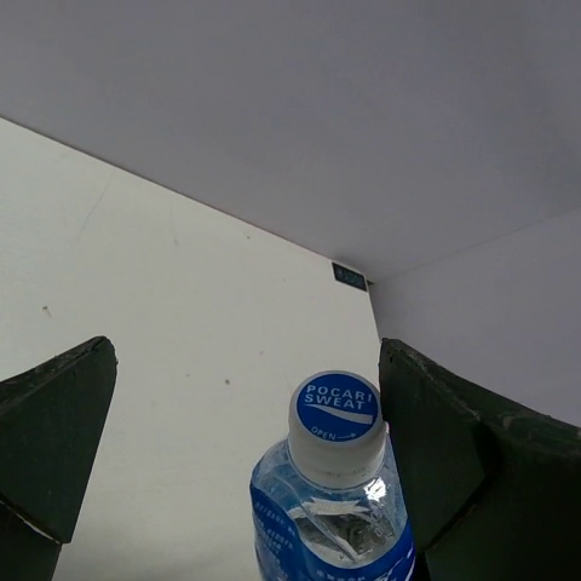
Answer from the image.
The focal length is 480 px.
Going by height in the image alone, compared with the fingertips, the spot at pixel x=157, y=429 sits lower.
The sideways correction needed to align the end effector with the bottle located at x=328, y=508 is 3 centimeters to the right.
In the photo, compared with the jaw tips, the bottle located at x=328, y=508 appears lower.
